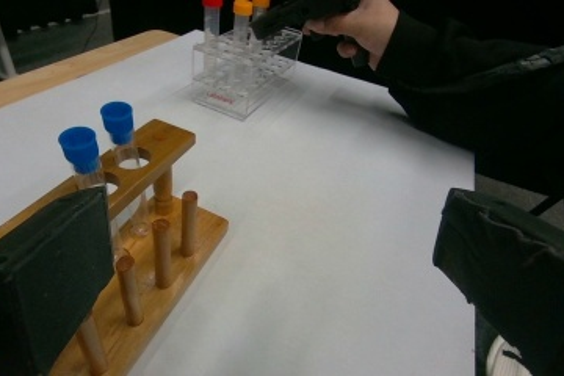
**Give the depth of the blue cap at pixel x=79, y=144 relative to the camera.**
157 mm.

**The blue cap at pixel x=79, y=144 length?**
22 mm.

